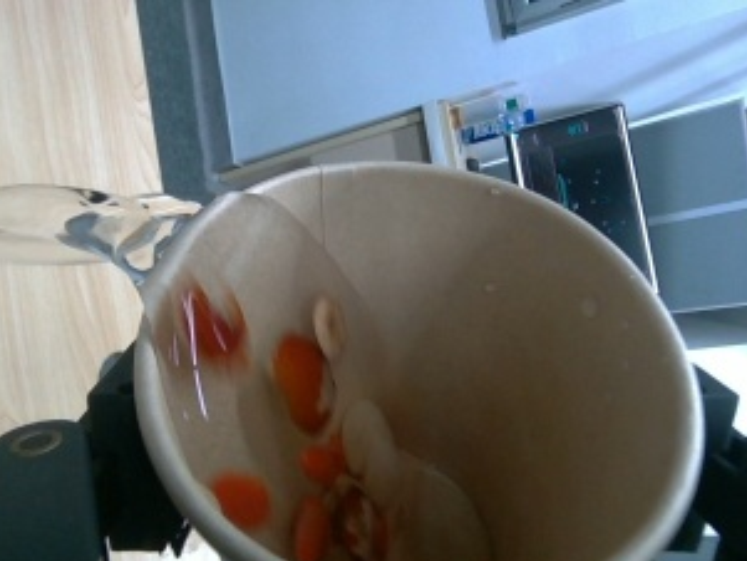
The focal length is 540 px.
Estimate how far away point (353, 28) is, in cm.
150.3
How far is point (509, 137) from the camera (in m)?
1.76
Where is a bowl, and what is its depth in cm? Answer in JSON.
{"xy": [512, 363], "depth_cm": 10.6}
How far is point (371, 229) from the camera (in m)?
0.11
